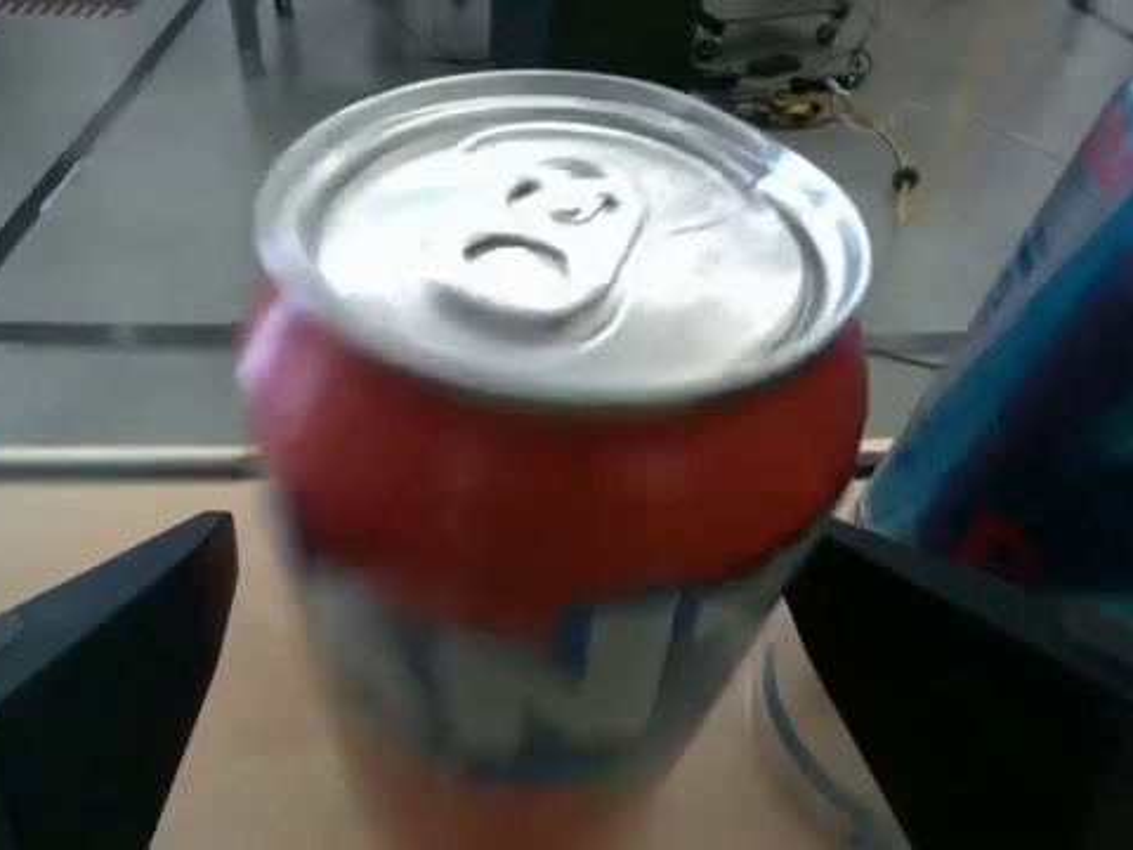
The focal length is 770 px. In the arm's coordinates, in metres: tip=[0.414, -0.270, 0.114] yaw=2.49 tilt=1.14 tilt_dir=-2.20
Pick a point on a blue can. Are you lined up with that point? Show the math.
Blue can: at (1086, 355)
Spot straight below the gripper: (527, 555)
Error right in the picture ≈ 0.057 m
Error up in the picture ≈ -0.003 m
Picture right, in the arm's axes = (cos(yaw), sin(yaw)) = (cos(2.49), sin(2.49)) = (-0.795, 0.606)
Picture up, in the arm's axes = (-sin(yaw), cos(yaw)) = (-0.606, -0.795)
Move = error right · picture right + error up · picture up = 0.057 · (-0.795, 0.606) + (-0.003) · (-0.606, -0.795) = (-0.043, 0.037) m
Target = tip + move = (0.414, -0.270) + (-0.043, 0.037) = (0.371, -0.233) m
Distance to move = √((-0.043)² + 0.037²) = 0.057 m
Lined up (within 0.02 m)? 0.057 ≥ 0.02, so no
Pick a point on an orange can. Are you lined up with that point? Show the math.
Orange can: at (565, 449)
Spot straight below the gripper: (527, 555)
Error right in the picture ≈ 0.000 m
Error up in the picture ≈ -0.024 m (as if seen from straight overhead; perspective puts the point's pixel above the landing spot)
Picture right, in the arm's axes = (cos(yaw), sin(yaw)) = (cos(2.49), sin(2.49)) = (-0.795, 0.606)
Picture up, in the arm's axes = (-sin(yaw), cos(yaw)) = (-0.606, -0.795)
Move = error right · picture right + error up · picture up = 0.000 · (-0.795, 0.606) + (-0.024) · (-0.606, -0.795) = (0.015, 0.019) m
Target = tip + move = (0.414, -0.270) + (0.015, 0.019) = (0.429, -0.251) m
Distance to move = √(0.015² + 0.019²) = 0.024 m
Lined up (within 0.02 m)? 0.024 ≥ 0.02, so no
